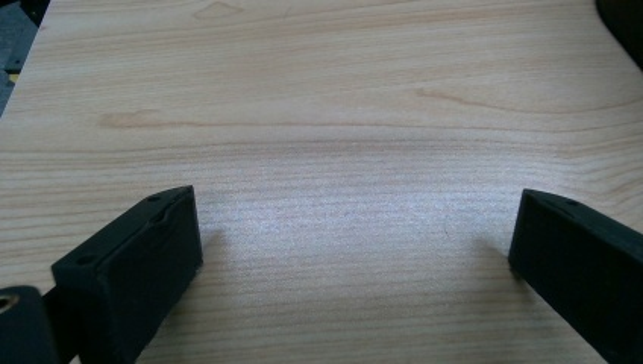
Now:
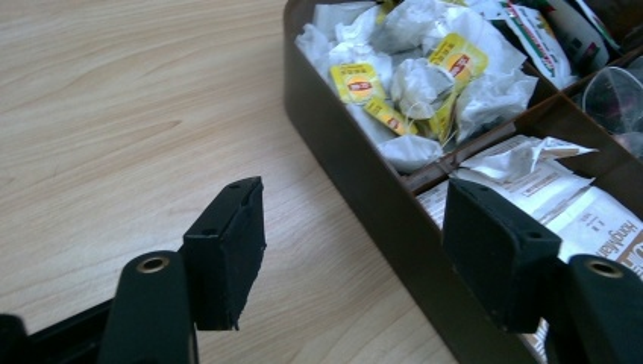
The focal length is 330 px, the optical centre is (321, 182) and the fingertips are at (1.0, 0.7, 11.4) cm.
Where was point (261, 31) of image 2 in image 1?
out of view
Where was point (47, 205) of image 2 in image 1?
[272, 44]
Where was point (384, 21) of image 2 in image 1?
out of view
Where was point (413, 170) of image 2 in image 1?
out of view
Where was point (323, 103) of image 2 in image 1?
out of view
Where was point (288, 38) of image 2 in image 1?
out of view
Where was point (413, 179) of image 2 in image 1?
out of view
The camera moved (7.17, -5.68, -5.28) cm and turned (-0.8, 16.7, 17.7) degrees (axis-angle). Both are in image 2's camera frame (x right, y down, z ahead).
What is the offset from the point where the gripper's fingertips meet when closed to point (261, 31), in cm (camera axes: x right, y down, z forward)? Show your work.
Match in image 1: out of view, so can't triangulate
Estimated depth ≈ 25.5 cm
Right of the camera = (x − centre x) × depth / focal length = (261 − 321) × 25.5 / 330 = -4.6 cm
Down from the camera = (y − centre y) × depth / focal length = (31 − 182) × 25.5 / 330 = -11.7 cm
Offset = (right, down, depth) − fingertips = (-4.6, -11.7, 25.5) − (1.0, 0.7, 11.4) = (-5.6, -12.4, 14.1) cm
Would the fingertips close on that exact spot? no
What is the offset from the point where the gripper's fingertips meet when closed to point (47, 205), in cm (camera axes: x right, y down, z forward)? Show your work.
Match in image 1: (272, 44)
Lens distortion: small
Without the rotation = (272, 44) rotated by (0.8, -16.7, -17.7) degrees = (120, 63)
Parallax in y = 63 − 205 = -142 px
Pixels from centre = 63 − 182 = -119 px
Depth = (focal length × move down − pixels from centre × move ahead) / parallax = (330 × (-5.68) − (-119) × (-5.28)) / (-142) = (-1874.4 − 628.32) / (-142) = -2502.72 / (-142) = 17.6 cm
Right of the camera ≈ -14.8 cm
Down from the camera ≈ 1.2 cm
Offset = (right, down, depth) − fingertips = (-14.8, 1.2, 17.6) − (1.0, 0.7, 11.4) = (-15.8, 0.5, 6.2) cm
Would the fingertips close on that exact spot? no
